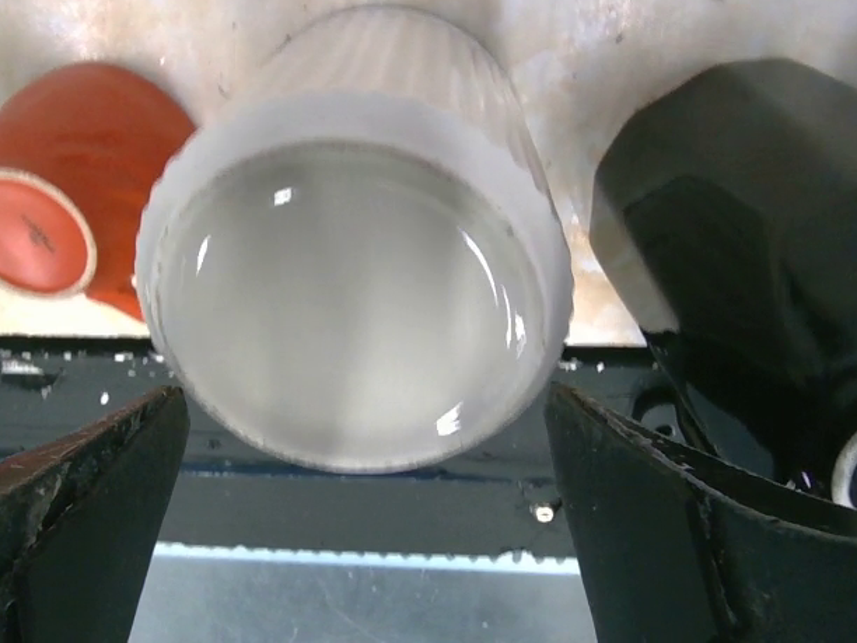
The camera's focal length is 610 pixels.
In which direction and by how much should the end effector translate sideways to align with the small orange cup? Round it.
8 cm to the left
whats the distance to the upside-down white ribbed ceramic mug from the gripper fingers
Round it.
5 cm
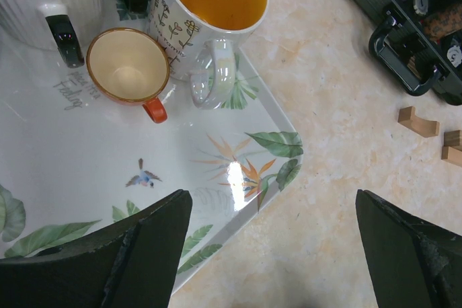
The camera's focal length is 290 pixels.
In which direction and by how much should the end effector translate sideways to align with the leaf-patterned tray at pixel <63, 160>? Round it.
19 cm to the left
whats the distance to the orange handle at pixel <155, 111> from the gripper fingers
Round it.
16 cm
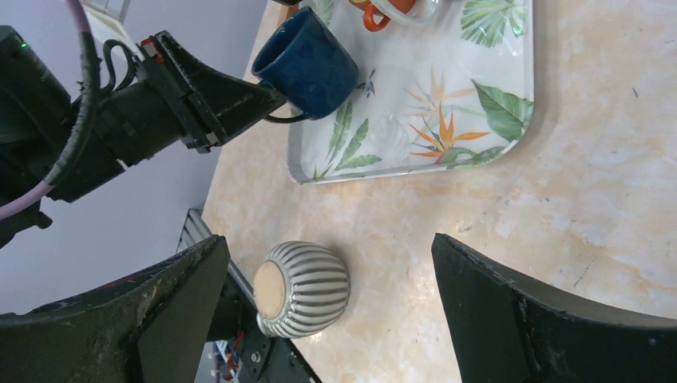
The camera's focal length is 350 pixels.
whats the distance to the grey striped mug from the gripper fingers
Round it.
20 cm
